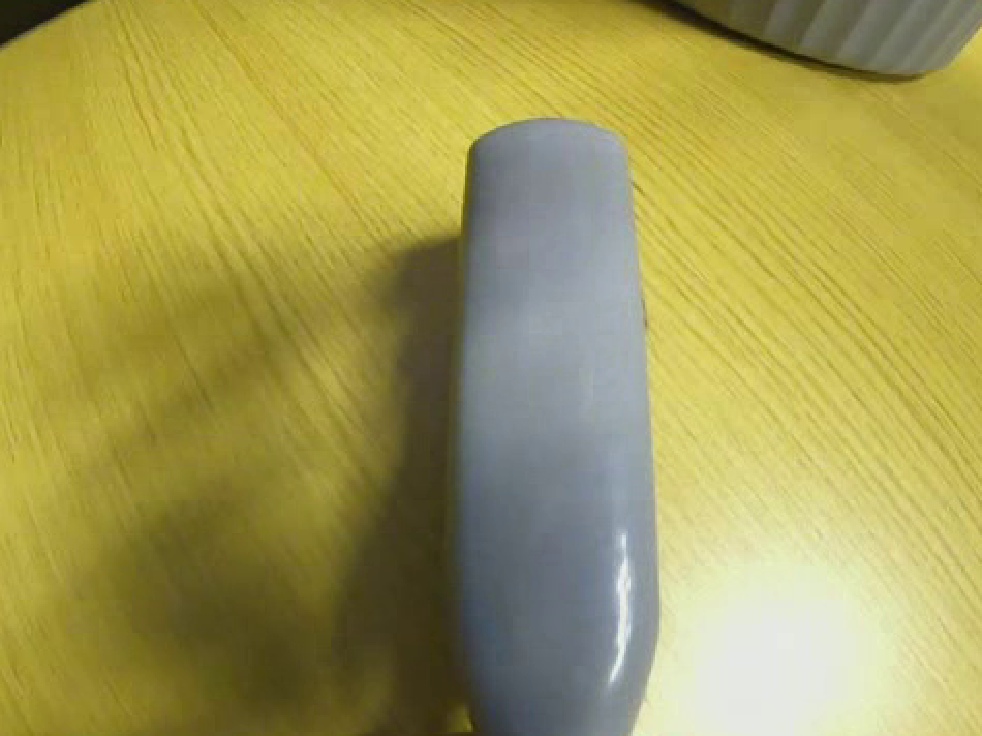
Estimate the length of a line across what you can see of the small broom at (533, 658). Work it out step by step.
True size ≈ 3.2 cm
Endpoints: (466, 660), (652, 655)
Size in the image = √((652 - 466)² + (660 - 655)²) = 186 px
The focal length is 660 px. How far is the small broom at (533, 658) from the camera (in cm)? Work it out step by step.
Distance from the camera = focal length × true size / size in the image = 660 × 3.2 / 186 = 11.4 cm
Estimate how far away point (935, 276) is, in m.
0.22
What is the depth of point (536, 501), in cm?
11.0
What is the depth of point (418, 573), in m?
0.17
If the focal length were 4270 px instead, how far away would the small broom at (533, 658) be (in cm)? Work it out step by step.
Distance from the camera = focal length × true size / size in the image = 4270 × 3.2 / 186 = 73.5 cm
